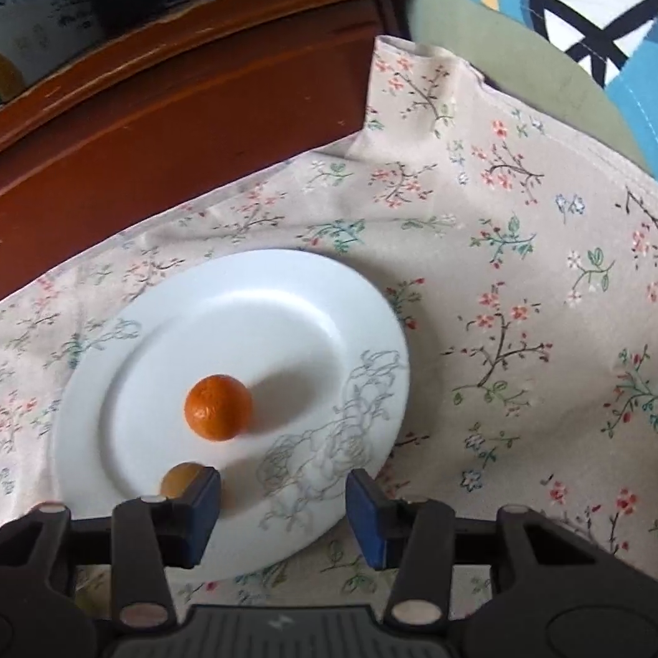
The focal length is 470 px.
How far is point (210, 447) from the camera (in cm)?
23.0
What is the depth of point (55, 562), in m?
0.067
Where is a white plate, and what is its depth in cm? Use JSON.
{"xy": [297, 326], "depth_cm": 26.1}
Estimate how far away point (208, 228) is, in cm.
35.8
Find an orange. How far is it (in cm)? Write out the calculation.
Location: (217, 404)
Endpoints: (184, 407), (252, 407)
Span in the image = 252 - 184 = 68 px
Physical span ~ 3.3 cm
Distance from the camera = focal length * physical span / span in the image = 470 * 3.3 / 68 = 22.8 cm
